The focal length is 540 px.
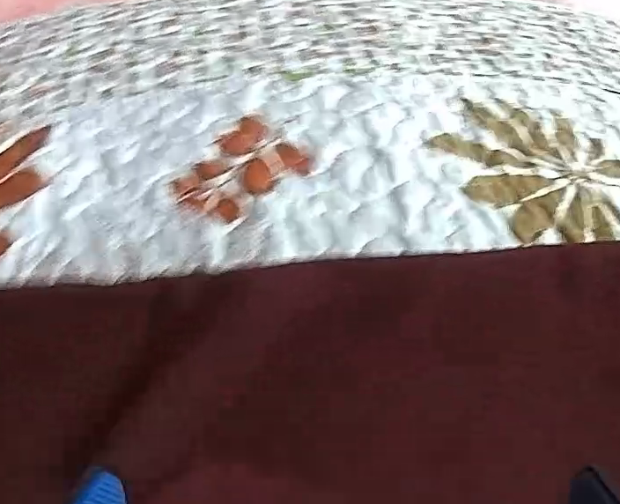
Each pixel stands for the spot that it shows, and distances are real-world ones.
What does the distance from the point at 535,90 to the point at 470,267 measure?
19.6 cm

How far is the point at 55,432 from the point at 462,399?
0.557 ft

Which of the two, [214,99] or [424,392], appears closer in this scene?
[424,392]

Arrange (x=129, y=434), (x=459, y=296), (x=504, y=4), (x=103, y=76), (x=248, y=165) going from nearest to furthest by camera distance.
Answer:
(x=129, y=434)
(x=459, y=296)
(x=248, y=165)
(x=103, y=76)
(x=504, y=4)

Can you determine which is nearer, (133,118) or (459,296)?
(459,296)

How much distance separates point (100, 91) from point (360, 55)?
18.3 centimetres

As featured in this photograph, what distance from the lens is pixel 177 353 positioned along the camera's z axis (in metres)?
0.217

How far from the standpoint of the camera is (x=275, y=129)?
0.317 metres

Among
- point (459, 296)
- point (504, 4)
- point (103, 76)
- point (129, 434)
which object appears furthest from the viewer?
point (504, 4)

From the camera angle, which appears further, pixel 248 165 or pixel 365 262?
pixel 248 165

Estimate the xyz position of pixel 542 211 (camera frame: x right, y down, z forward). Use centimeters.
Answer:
(13.5, -2.7, 29.6)

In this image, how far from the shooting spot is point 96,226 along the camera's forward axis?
26.6 centimetres

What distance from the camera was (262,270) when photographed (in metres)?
0.250

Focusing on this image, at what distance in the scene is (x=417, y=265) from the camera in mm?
260

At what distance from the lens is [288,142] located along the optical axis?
310 mm

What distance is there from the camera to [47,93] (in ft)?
1.103

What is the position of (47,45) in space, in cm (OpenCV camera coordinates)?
(-20.9, -17.0, 37.5)

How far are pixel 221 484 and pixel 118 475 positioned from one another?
0.130ft

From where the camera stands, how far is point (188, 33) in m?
0.384

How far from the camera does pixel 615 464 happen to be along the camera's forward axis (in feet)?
0.648

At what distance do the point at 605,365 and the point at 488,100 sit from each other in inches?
8.07

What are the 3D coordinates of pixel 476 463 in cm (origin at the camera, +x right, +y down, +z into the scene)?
(6.7, 8.4, 19.8)

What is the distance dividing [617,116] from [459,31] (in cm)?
14.9
